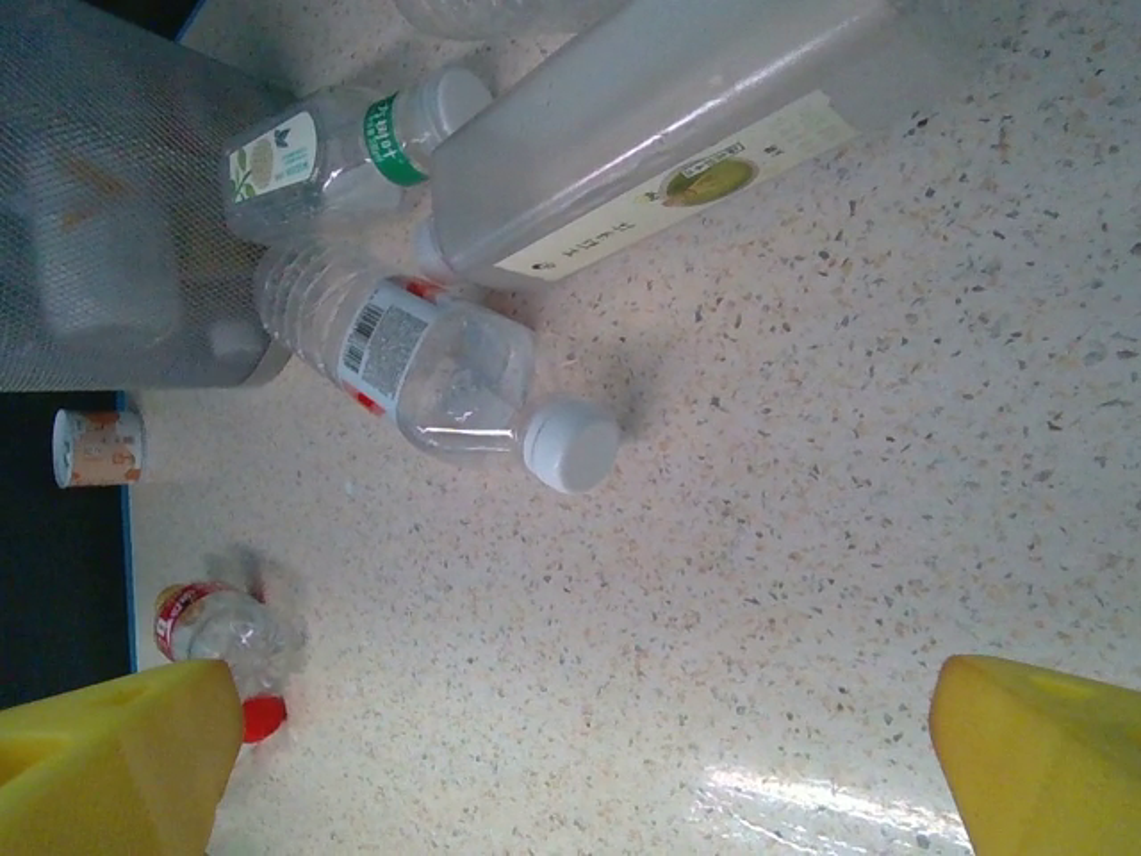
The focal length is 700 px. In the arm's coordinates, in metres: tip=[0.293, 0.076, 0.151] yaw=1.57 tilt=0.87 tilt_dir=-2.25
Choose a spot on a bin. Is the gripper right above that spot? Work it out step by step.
Bin: pixel (107, 197)
Spot straight below the gripper: (919, 570)
Gap right in the picture ≈ -0.329 m
Gap up in the picture ≈ 0.163 m
Picture right, in the arm's axes = (cos(yaw), sin(yaw)) = (cos(1.57), sin(1.57)) = (0.001, 1.000)
Picture up, in the arm's axes = (-sin(yaw), cos(yaw)) = (-1.000, 0.001)
Move = gap right × picture right + gap up × picture up = -0.329 × (0.001, 1.000) + 0.163 × (-1.000, 0.001) = (-0.163, -0.329) m
Target = tip + move = (0.293, 0.076) + (-0.163, -0.329) = (0.130, -0.253) m
Distance to move = √((-0.163)² + (-0.329)²) = 0.367 m
Lined up (within 0.02 m)? 0.367 ≥ 0.02, so no
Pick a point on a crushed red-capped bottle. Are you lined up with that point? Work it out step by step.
Crushed red-capped bottle: pixel (223, 625)
Spot straight below the gripper: (919, 570)
Gap right in the picture ≈ -0.393 m
Gap up in the picture ≈ -0.067 m
Picture right, in the arm's axes = (cos(yaw), sin(yaw)) = (cos(1.57), sin(1.57)) = (0.001, 1.000)
Picture up, in the arm's axes = (-sin(yaw), cos(yaw)) = (-1.000, 0.001)
Move = gap right × picture right + gap up × picture up = -0.393 × (0.001, 1.000) + (-0.067) × (-1.000, 0.001) = (0.067, -0.393) m
Target = tip + move = (0.293, 0.076) + (0.067, -0.393) = (0.360, -0.317) m
Distance to move = √(0.067² + (-0.393)²) = 0.399 m
Lined up (within 0.02 m)? 0.399 ≥ 0.02, so no
